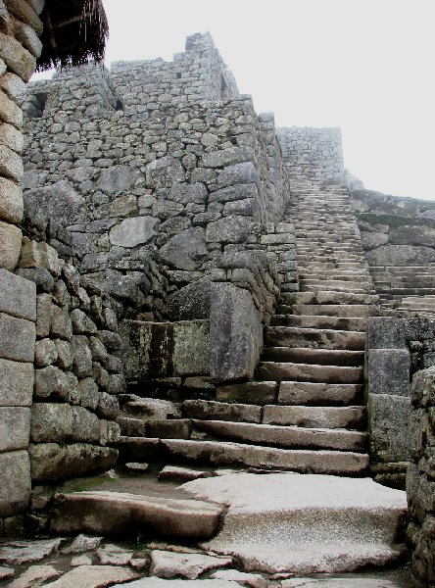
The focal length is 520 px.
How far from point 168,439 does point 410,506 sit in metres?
2.36

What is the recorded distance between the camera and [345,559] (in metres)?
2.62

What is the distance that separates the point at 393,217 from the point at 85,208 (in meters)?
7.76

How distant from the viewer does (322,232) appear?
36.4 ft

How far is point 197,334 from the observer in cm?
591

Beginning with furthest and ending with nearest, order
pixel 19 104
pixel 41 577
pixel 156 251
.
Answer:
pixel 156 251 → pixel 19 104 → pixel 41 577

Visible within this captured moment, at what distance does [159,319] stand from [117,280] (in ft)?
3.28

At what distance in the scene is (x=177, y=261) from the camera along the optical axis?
8.16 m

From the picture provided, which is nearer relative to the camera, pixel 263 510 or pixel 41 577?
pixel 41 577

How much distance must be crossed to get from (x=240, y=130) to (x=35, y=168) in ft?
12.8

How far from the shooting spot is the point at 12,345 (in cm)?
304

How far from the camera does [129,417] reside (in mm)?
4980

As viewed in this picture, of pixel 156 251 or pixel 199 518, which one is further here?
pixel 156 251

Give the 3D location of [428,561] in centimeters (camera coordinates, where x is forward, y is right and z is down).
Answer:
(221, 90, 114)

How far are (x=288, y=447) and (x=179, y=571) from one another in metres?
2.09

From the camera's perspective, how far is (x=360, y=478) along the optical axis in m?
3.96

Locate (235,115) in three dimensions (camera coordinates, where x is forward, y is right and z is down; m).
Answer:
(9.02, 0.32, -3.11)

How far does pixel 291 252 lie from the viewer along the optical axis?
8.19m

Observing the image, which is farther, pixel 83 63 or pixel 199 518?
pixel 83 63

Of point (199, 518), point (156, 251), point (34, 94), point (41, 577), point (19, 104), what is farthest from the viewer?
point (34, 94)

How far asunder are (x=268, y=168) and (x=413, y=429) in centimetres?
843

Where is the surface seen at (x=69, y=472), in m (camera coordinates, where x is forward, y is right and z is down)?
(3.48, -1.00, 1.20)

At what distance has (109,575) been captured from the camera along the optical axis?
8.07 ft
